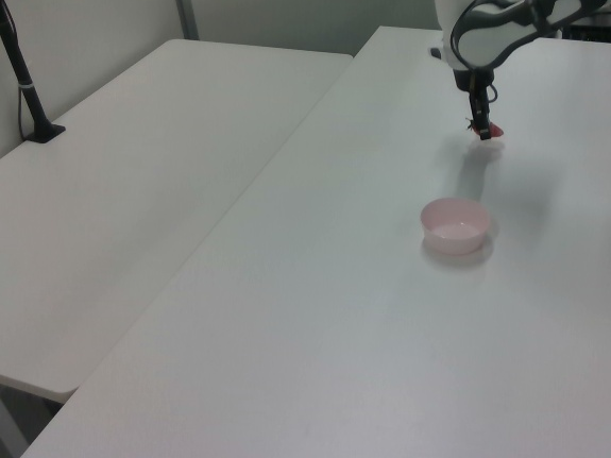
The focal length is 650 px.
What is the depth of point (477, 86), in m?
1.24
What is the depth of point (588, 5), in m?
0.94
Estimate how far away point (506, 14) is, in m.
1.01
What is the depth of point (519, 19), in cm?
99.8
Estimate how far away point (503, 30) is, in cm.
102.0
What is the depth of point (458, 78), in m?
1.25
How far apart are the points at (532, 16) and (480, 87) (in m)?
0.27
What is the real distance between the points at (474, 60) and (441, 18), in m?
0.14
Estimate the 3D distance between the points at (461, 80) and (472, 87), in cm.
2.5
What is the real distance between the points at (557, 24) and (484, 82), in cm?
26.7
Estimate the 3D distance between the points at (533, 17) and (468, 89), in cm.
27.9
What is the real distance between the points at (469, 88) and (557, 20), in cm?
29.1
